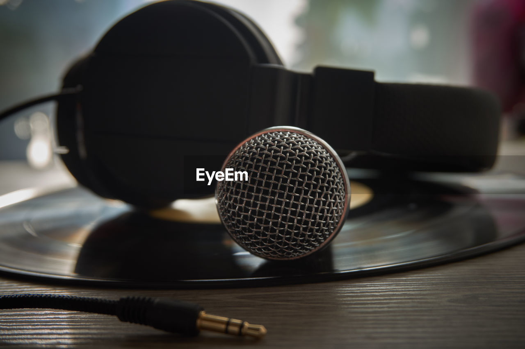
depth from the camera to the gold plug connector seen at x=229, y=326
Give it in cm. 11 centimetres.
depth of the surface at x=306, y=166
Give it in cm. 14 centimetres.
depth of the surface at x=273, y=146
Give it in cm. 14 centimetres.
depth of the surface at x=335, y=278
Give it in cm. 14 centimetres.
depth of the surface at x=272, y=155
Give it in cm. 14 centimetres.
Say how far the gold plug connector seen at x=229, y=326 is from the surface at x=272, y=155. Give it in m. 0.05 metres.
